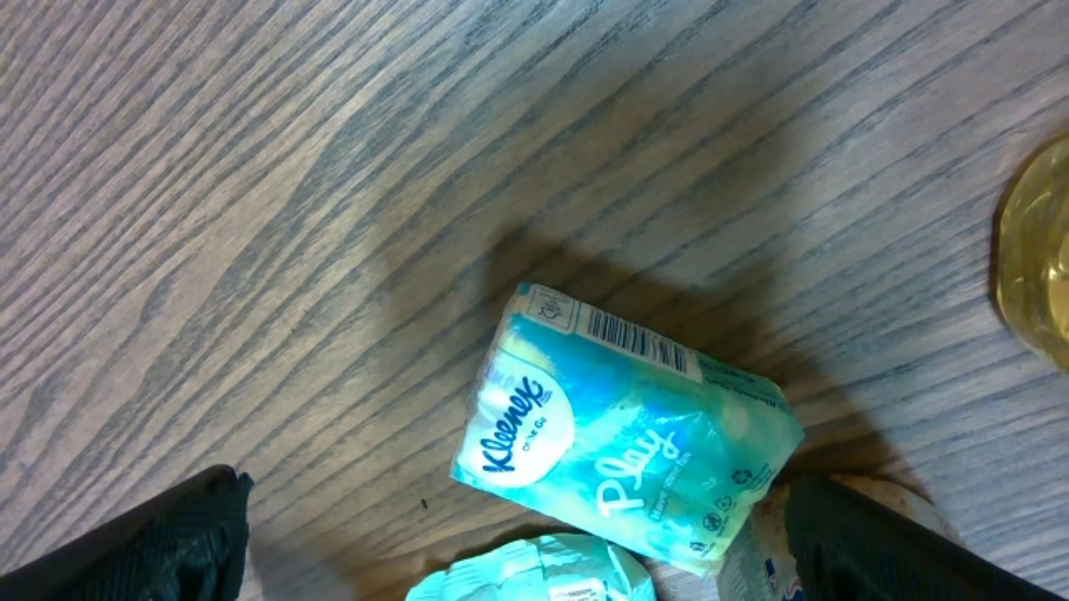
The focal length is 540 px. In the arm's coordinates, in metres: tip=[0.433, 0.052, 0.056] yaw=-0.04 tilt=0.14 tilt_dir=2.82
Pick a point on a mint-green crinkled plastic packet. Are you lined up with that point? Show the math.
Mint-green crinkled plastic packet: pixel (628, 436)
Where the gripper would land: (549, 392)
Offset right in the image ≈ 0.019 m
Offset up in the image ≈ -0.010 m
Image right, in the arm's axes = (cos(yaw), sin(yaw)) = (cos(-0.04), sin(-0.04)) = (0.999, -0.040)
Image up, in the arm's axes = (-sin(yaw), cos(yaw)) = (0.040, 0.999)
Move = offset right · image right + offset up · image up = 0.019 · (0.999, -0.040) + (-0.010) · (0.040, 0.999) = (0.019, -0.011) m
Goal = tip + move = (0.433, 0.052) + (0.019, -0.011) = (0.452, 0.041) m
Distance to move = √(0.019² + (-0.011)²) = 0.022 m
Lined up (within 0.02 m)? 0.022 ≥ 0.02, so no
